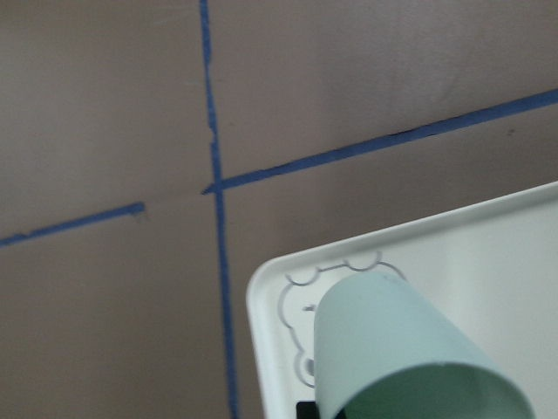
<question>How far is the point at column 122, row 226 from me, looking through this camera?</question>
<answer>~42.3 centimeters</answer>
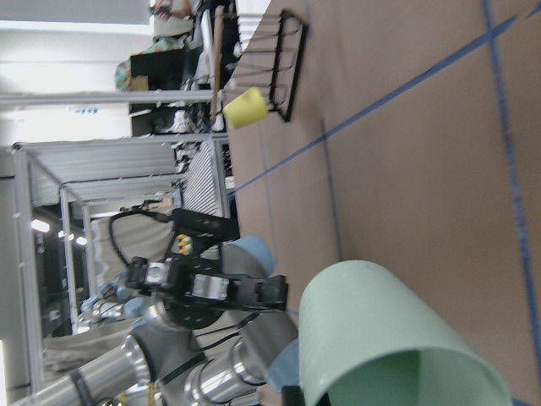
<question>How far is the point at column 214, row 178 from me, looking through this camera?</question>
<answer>~219.2 centimeters</answer>
